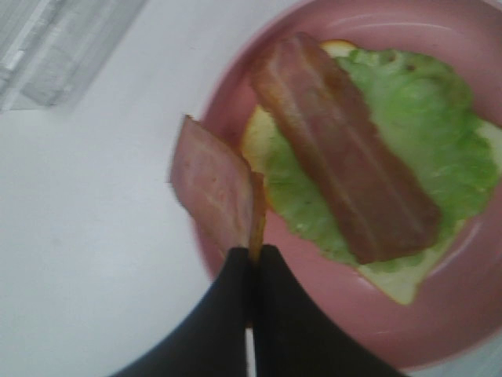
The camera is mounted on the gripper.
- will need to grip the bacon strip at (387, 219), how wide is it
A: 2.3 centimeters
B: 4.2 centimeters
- B
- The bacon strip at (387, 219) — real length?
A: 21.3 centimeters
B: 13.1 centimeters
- B
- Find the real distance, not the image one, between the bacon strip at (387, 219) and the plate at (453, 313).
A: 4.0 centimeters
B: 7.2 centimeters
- B
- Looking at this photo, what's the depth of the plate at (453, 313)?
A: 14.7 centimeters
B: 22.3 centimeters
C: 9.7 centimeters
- B
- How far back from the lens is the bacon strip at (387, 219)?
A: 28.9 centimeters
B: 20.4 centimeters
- B
